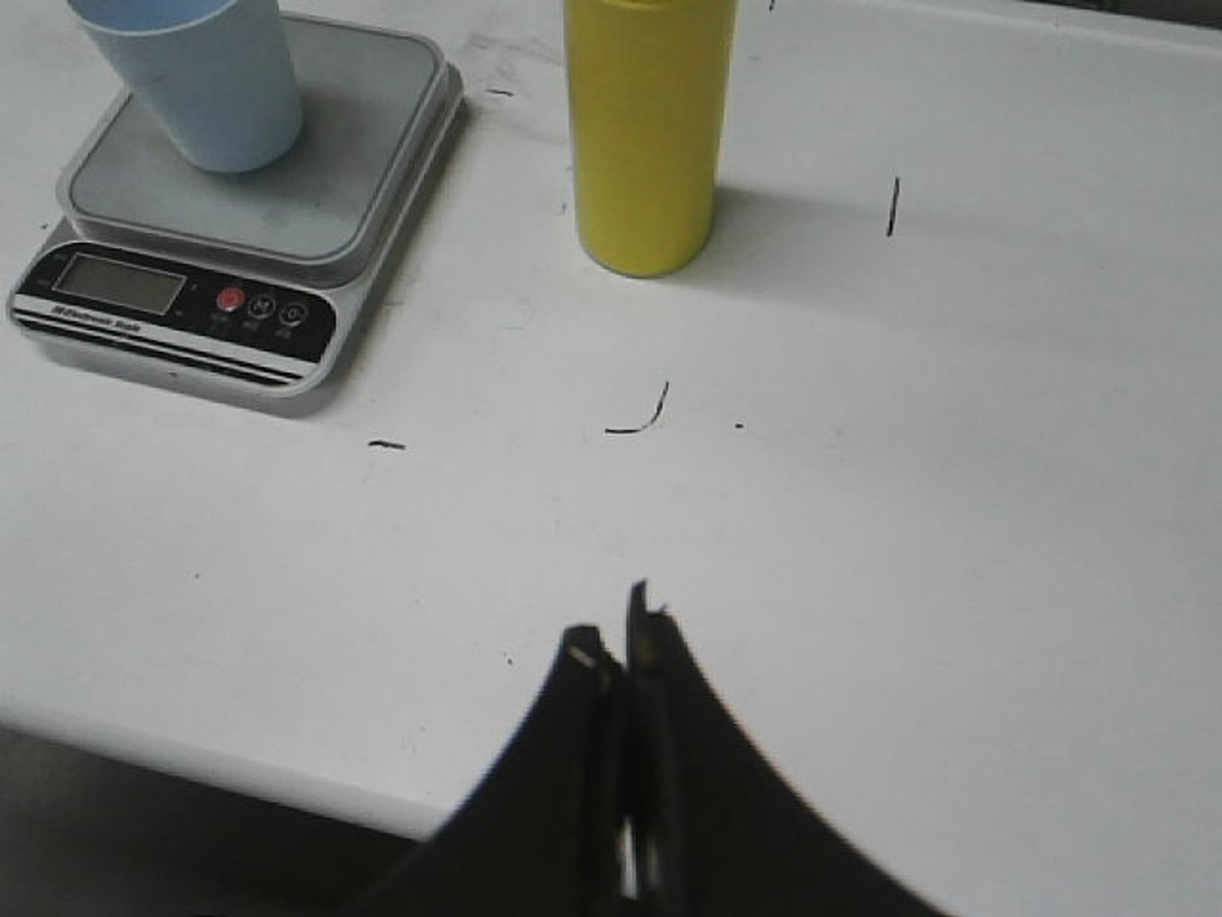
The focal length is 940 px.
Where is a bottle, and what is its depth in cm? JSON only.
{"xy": [646, 58], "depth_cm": 33.1}
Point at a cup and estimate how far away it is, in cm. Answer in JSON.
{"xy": [205, 62], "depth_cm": 35.6}
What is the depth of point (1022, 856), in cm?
31.8
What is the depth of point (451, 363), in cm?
41.7
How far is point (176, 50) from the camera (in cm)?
34.6
